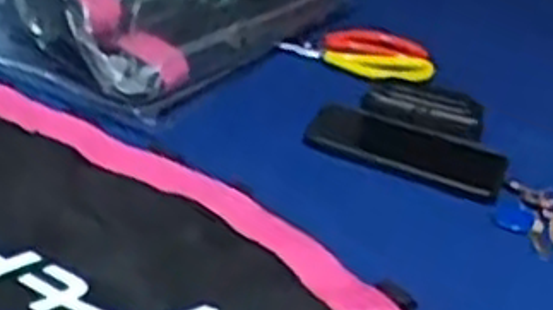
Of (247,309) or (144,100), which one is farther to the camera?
(144,100)

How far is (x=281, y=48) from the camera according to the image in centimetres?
104.4

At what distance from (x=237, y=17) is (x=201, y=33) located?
0.143ft

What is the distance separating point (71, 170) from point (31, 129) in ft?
0.18

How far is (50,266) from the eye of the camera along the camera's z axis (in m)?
0.66

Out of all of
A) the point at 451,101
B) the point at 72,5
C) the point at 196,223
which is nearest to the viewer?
the point at 196,223

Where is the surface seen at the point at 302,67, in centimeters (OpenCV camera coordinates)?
(2.6, -9.0, 104.8)

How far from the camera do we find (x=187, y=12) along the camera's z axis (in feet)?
3.05

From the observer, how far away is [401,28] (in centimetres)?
192.1

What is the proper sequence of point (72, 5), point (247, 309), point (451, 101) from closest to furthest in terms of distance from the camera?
point (247, 309), point (72, 5), point (451, 101)

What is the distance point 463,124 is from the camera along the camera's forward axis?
0.98 m

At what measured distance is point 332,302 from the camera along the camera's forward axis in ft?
2.26

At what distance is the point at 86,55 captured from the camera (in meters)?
0.84

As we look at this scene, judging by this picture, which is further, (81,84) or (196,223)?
(81,84)

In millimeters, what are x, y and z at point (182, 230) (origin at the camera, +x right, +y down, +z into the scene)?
(-68, 55, 740)

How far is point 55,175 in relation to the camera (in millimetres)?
760

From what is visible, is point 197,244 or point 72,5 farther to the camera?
point 72,5

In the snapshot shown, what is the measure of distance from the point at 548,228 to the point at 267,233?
0.805ft

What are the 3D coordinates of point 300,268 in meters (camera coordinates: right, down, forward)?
(0.016, 0.079, 0.718)

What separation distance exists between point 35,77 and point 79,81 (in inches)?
1.95

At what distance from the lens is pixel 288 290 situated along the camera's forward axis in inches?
27.35

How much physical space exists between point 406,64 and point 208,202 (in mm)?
361

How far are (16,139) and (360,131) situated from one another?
296 millimetres
